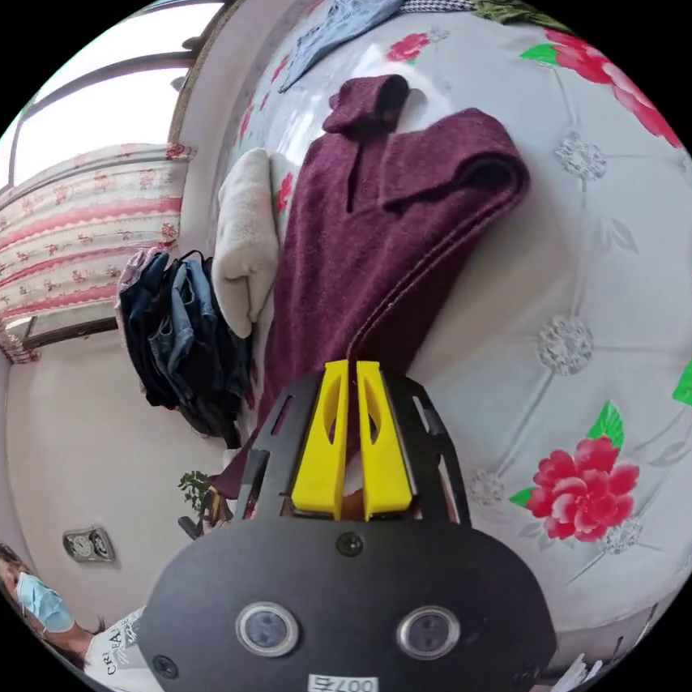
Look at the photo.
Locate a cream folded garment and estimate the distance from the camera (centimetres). [245, 243], 36cm
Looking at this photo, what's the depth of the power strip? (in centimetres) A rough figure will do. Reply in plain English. No power strip in view, so I can't say.
